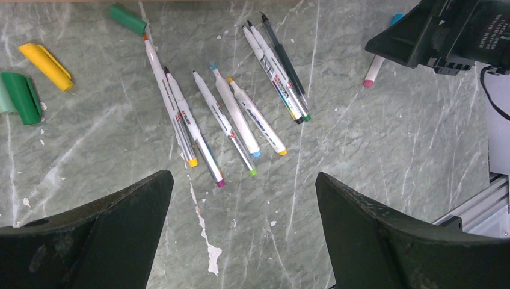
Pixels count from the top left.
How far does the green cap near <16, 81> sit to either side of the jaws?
left 18.2 cm

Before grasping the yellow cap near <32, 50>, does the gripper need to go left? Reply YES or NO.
YES

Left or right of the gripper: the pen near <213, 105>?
left

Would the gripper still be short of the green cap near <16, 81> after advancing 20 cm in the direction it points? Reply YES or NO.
NO

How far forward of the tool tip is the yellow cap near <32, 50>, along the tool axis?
10.6 cm

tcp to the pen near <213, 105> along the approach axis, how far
12.4 cm

